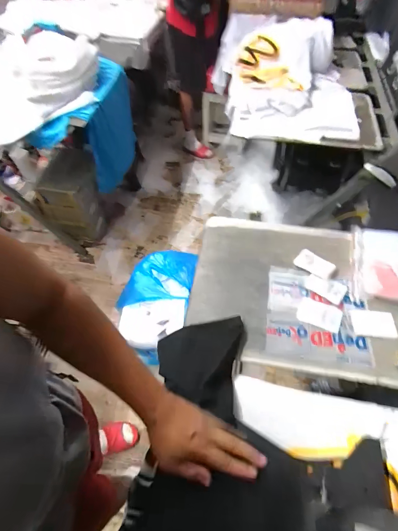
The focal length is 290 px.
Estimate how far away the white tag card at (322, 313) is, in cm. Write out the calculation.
Opposite edges: (297, 307), (341, 322)
Real span ≈ 11.0 cm
Apparent span = sqrt((341 - 297)^2 + (322 - 307)^2) = 46 px
Depth = focal length * real span / apparent span = 290 * 11.0 / 46 = 69.3 cm
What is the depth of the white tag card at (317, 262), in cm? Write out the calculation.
Opposite edges: (296, 256), (333, 276)
Real span ≈ 10.9 cm
Apparent span = sqrt((333 - 296)^2 + (276 - 256)^2) = 42 px
Depth = focal length * real span / apparent span = 290 * 10.9 / 42 = 75.3 cm
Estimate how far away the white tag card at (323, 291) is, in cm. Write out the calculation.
Opposite edges: (305, 277), (343, 298)
Real span ≈ 10.9 cm
Apparent span = sqrt((343 - 305)^2 + (298 - 277)^2) = 43 px
Depth = focal length * real span / apparent span = 290 * 10.9 / 43 = 73.5 cm
